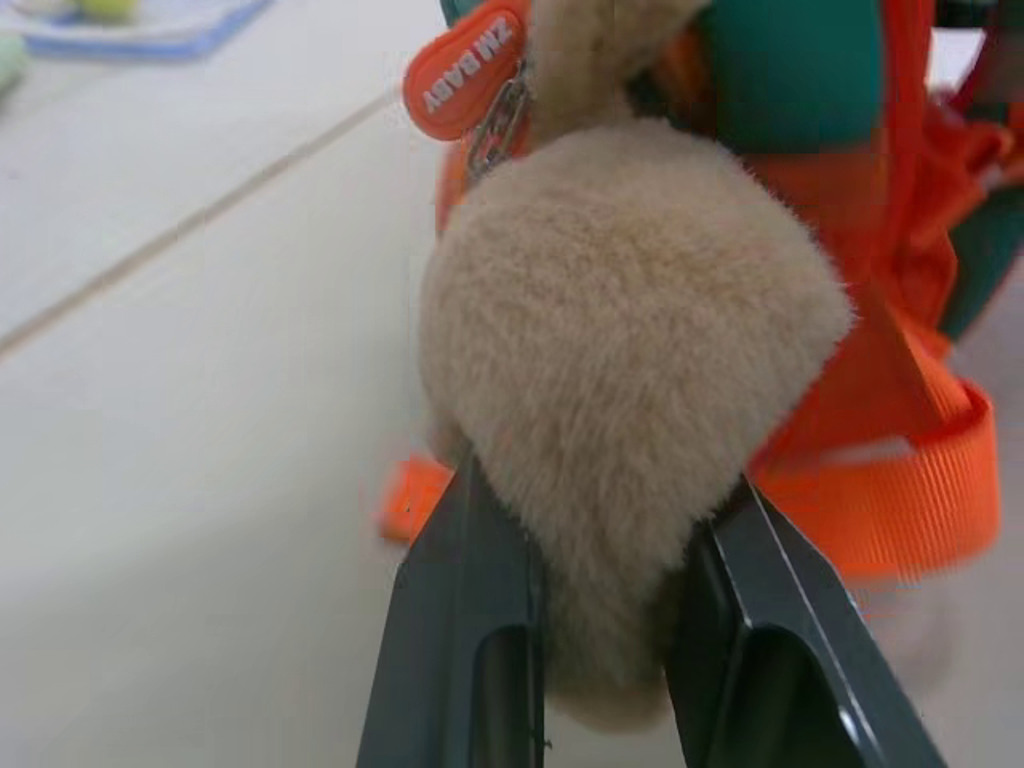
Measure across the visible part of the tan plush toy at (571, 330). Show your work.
Actual size ≈ 4.4 cm
Edges: (428, 270), (783, 420)
Apparent size = √((783 − 428)² + (420 − 270)²) = 385 px
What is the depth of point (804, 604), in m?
0.060
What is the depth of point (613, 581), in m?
0.064
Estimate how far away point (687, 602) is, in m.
0.066
